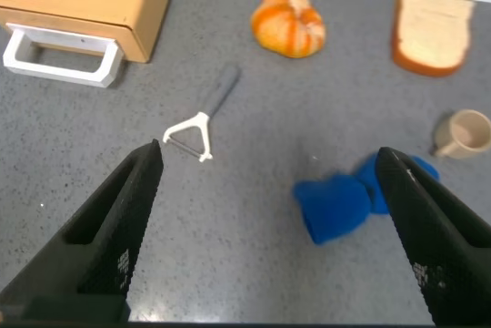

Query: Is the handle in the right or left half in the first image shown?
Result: left
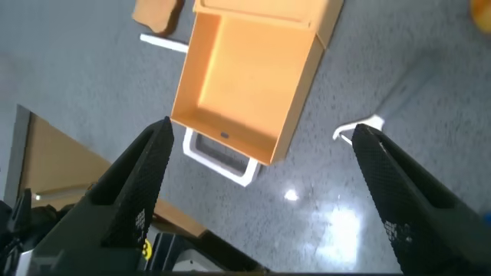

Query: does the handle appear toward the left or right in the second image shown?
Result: right
